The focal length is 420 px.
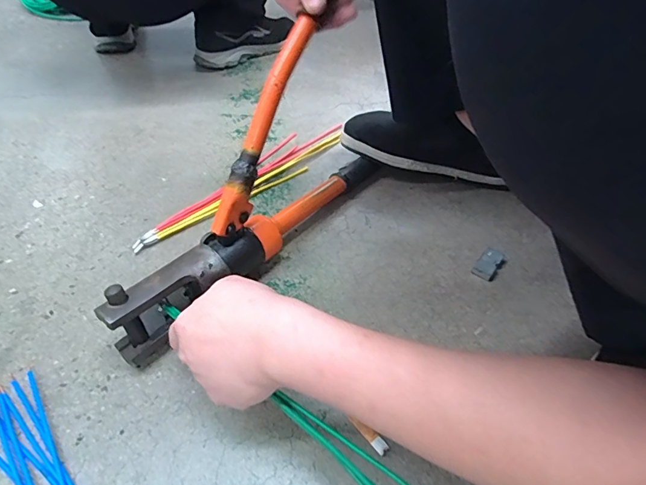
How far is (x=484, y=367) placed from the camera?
23.7 centimetres

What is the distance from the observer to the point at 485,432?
8.64 inches

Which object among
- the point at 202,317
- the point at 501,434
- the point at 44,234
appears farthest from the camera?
the point at 44,234

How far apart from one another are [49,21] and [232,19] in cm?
57.5

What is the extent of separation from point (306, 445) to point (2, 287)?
0.393 meters

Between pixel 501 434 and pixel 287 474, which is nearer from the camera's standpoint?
pixel 501 434

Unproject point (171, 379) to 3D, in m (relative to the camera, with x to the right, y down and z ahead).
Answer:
(-0.147, 0.133, 0.406)

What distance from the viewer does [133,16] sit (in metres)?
0.770

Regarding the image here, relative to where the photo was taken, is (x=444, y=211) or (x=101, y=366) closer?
(x=101, y=366)

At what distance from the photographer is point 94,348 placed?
427 millimetres

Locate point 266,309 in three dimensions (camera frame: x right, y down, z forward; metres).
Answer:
(-0.040, 0.047, 0.295)

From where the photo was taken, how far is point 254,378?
297mm

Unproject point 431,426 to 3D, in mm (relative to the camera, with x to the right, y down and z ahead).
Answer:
(60, 102, 236)

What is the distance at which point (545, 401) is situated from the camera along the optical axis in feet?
0.701

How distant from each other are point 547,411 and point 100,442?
35.6 cm

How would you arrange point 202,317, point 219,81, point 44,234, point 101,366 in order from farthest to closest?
point 219,81
point 44,234
point 101,366
point 202,317

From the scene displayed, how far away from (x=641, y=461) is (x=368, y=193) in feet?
1.488

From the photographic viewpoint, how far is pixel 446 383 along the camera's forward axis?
0.236 meters

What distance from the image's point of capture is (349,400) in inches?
10.10

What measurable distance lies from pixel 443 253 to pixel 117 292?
0.366 meters

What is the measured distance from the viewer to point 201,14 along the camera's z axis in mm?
785

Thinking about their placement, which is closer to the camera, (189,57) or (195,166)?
(195,166)

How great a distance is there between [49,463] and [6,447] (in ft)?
0.147
